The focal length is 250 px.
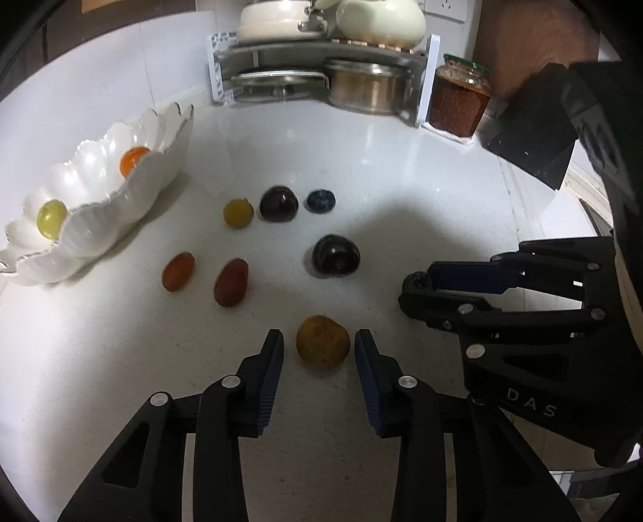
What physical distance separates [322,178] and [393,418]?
0.679ft

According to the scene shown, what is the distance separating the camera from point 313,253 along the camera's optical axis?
147 millimetres

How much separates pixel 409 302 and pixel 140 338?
16.6cm

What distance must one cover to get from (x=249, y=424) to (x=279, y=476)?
0.057 meters

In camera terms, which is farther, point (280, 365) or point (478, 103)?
point (478, 103)

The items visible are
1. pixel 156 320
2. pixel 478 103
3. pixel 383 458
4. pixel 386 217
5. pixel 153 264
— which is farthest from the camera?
pixel 478 103

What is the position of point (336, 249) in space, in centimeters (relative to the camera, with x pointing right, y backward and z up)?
(1.0, -14.2, 1.3)

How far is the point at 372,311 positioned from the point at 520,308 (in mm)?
123

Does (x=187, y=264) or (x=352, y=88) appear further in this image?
(x=352, y=88)

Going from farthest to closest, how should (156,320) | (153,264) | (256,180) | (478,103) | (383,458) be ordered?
(478,103) → (256,180) → (153,264) → (156,320) → (383,458)

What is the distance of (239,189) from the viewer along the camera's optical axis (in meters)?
0.211

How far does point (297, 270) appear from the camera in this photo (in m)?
0.157

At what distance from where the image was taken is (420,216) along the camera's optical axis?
0.195m

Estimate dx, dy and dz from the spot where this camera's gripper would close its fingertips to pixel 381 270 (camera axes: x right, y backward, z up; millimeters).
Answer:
(41, -29, 36)

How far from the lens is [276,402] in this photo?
0.110 metres

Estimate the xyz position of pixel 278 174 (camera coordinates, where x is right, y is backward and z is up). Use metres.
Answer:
(-0.039, -0.226, 0.097)

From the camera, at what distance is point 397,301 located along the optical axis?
0.477 ft

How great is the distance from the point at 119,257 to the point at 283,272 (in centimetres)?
15.0

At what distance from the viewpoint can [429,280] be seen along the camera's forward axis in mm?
141

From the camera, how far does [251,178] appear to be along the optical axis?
0.222 m

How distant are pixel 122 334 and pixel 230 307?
0.083 meters

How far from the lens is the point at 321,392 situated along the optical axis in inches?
4.46

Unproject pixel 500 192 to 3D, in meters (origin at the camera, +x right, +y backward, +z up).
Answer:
(0.230, -0.238, 0.102)

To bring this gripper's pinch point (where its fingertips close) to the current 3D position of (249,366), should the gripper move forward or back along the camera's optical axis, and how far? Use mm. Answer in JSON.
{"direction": "back", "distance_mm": 43}

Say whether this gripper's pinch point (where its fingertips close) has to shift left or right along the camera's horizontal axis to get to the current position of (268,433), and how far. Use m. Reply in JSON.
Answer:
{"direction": "left", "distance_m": 0.024}

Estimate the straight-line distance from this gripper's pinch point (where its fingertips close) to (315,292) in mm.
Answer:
29

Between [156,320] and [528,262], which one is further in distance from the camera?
[156,320]
